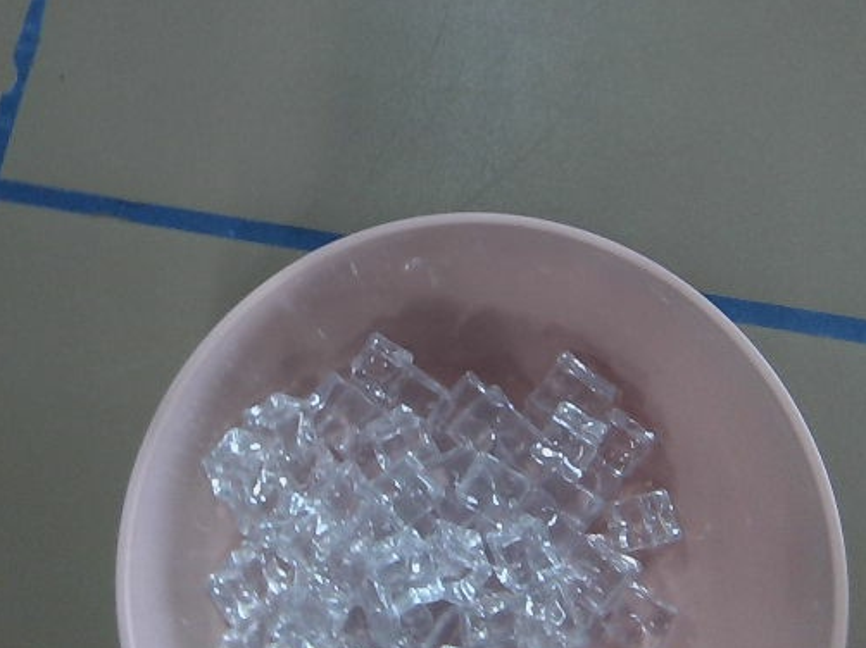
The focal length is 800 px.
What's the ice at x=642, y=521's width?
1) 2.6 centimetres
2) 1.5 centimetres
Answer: 1
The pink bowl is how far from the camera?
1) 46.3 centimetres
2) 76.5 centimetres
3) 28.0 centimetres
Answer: 3
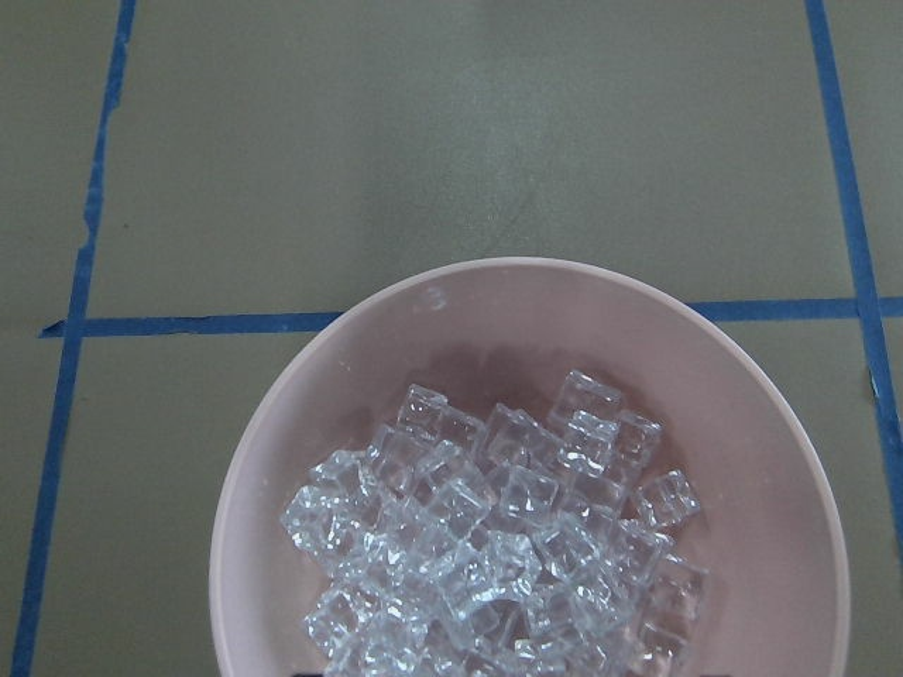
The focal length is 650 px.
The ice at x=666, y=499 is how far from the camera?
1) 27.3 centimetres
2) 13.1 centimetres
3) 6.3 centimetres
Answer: 1
